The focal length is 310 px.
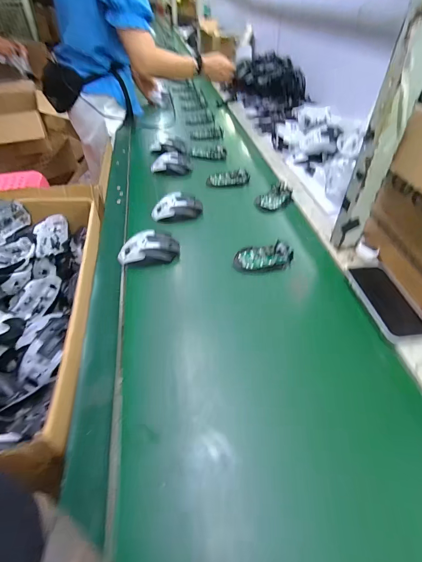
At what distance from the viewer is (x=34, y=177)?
4.431ft

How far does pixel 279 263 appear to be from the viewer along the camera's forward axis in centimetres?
59.5

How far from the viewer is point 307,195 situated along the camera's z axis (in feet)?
2.534

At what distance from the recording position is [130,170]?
2.895 ft

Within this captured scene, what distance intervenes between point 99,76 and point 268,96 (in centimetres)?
66.7

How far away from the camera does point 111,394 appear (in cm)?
40.3

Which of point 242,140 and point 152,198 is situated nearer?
point 152,198

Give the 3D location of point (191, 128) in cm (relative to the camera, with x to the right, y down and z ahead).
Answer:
(-7.1, -55.4, 112.3)

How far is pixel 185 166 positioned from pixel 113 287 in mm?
473

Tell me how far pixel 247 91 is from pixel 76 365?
1.373 m

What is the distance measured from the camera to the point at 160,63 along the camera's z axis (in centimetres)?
93.5

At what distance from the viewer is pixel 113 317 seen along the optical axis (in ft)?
1.624

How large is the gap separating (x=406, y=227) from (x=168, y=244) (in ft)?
1.359

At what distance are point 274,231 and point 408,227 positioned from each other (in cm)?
25.8

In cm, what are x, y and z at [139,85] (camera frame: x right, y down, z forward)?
(-30.4, -82.5, 130.9)

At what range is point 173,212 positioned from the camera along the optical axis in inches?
27.12

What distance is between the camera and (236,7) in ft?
6.331

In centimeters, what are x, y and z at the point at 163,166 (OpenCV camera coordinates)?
(-13.2, -31.6, 85.3)

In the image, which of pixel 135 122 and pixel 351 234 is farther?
pixel 135 122

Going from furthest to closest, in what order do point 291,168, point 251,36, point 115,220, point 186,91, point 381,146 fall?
point 251,36 > point 186,91 > point 291,168 > point 115,220 > point 381,146

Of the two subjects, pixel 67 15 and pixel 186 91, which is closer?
pixel 67 15

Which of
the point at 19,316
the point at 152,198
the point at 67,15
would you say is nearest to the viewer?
the point at 19,316

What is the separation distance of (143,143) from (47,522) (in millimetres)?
1027
